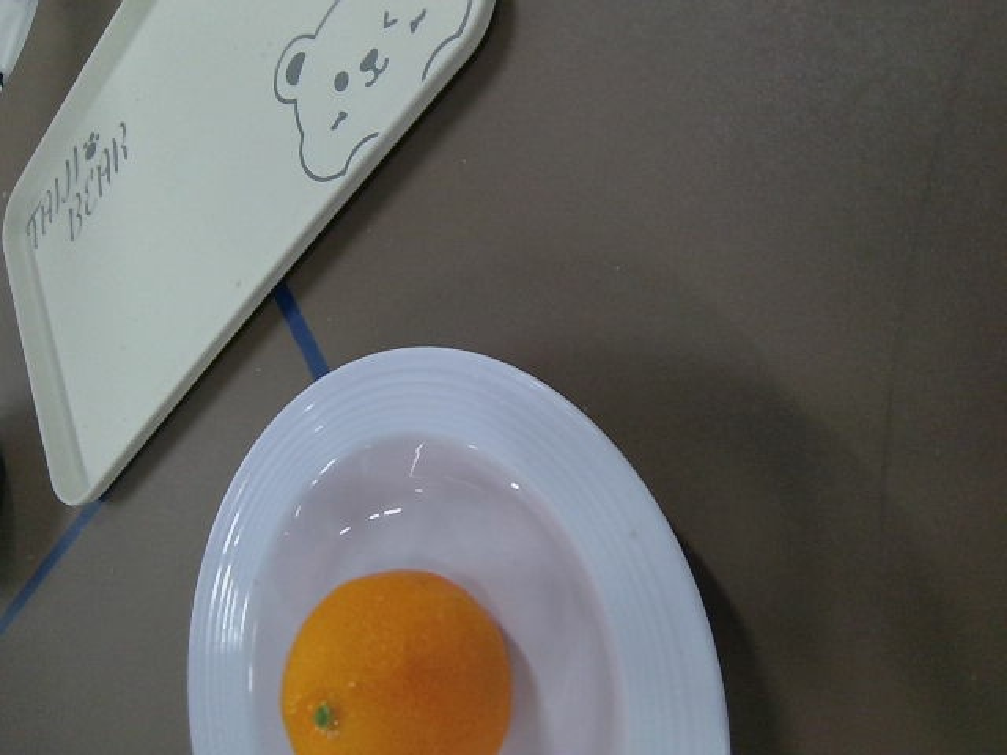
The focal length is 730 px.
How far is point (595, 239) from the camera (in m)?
0.237
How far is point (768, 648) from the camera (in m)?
0.192
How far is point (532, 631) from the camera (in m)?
0.218
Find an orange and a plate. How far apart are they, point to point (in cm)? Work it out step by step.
Orange: pixel (397, 661), depth ≈ 20.7 cm
Plate: pixel (435, 460), depth ≈ 23.8 cm
Difference across the image ≈ 5.4 cm
Depth difference = 23.8 - 20.7 = 3.1 cm
Distance = sqrt(difference across the image^2 + depth difference^2) = sqrt(5.4^2 + 3.1^2) = 6.2 cm
